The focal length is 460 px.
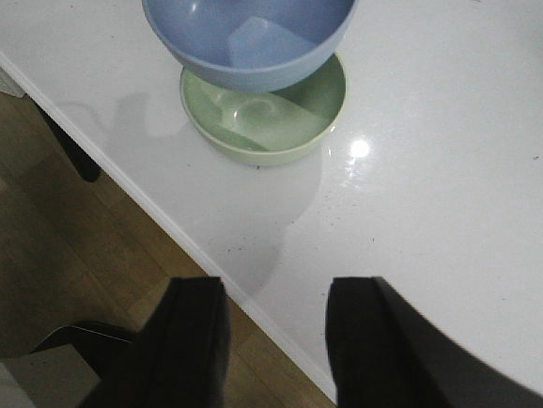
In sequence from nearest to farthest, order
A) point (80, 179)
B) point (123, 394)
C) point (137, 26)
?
point (123, 394)
point (137, 26)
point (80, 179)

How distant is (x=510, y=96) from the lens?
0.435m

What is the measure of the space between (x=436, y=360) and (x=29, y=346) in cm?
119.0

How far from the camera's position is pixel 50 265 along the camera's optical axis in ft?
3.781

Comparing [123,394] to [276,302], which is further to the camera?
[276,302]

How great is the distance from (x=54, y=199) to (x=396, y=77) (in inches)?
41.41

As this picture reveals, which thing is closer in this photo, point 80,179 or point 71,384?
point 71,384

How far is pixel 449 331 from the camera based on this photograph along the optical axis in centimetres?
34.6

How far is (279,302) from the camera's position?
351mm

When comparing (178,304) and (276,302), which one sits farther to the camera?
(276,302)

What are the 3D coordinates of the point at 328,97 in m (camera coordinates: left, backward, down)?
(-0.047, -0.383, -0.089)

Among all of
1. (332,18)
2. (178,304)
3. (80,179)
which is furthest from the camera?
(80,179)

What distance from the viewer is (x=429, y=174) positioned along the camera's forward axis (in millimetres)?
399

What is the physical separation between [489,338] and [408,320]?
0.962 ft

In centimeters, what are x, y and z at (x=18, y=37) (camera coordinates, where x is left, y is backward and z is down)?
(24.9, -45.2, -16.4)

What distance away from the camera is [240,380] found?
105.6 centimetres

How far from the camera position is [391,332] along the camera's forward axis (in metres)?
0.093

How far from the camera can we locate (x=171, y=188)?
387mm

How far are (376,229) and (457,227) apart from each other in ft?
0.215

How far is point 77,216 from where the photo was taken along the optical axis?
3.954ft

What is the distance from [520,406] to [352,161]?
0.340 metres

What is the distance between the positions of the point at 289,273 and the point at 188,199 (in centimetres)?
10.3

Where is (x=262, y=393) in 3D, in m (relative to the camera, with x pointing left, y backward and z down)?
(0.020, -1.045, 0.419)
